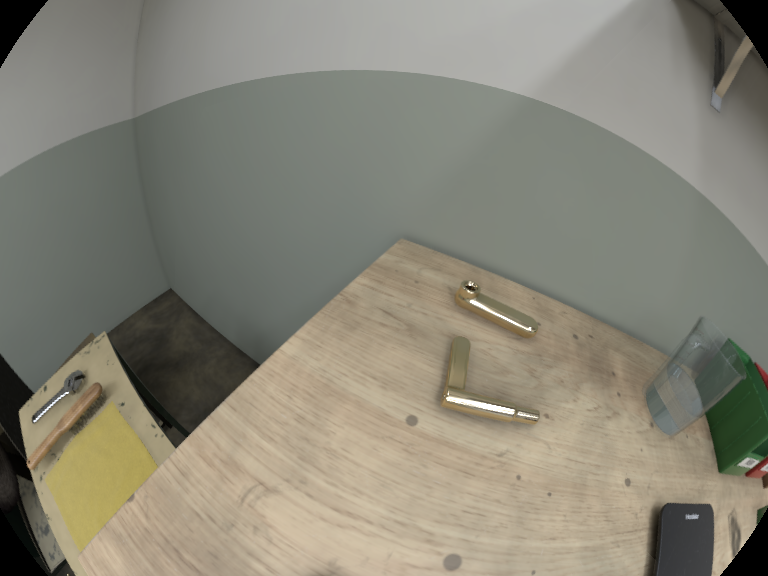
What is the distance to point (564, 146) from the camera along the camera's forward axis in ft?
0.948

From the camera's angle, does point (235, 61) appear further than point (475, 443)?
Yes

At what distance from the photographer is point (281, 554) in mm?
108

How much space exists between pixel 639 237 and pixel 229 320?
145.3 centimetres

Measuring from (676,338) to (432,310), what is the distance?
1.760ft

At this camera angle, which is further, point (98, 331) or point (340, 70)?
point (98, 331)

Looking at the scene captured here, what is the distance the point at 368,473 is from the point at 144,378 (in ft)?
4.954

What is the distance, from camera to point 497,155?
1.138 ft

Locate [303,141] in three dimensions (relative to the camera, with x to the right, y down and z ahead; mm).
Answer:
(-168, -306, 482)

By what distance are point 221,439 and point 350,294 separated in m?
0.231

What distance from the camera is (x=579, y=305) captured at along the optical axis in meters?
0.392

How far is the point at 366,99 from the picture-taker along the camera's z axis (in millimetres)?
385

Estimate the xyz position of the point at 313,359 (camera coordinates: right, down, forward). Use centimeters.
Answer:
(-7.1, 7.2, 25.5)

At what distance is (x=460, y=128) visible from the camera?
350 mm

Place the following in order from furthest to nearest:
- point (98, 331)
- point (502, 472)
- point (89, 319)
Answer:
point (98, 331), point (89, 319), point (502, 472)

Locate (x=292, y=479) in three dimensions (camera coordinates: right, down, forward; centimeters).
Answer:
(-7.0, 14.6, 15.8)

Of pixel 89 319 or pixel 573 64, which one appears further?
pixel 89 319

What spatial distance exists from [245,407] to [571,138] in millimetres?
517

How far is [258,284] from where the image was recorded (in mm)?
827

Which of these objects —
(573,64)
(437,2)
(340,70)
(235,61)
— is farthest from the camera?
(235,61)

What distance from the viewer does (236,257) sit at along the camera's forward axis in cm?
81.7

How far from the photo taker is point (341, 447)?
18.8 centimetres

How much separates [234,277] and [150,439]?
0.716 meters
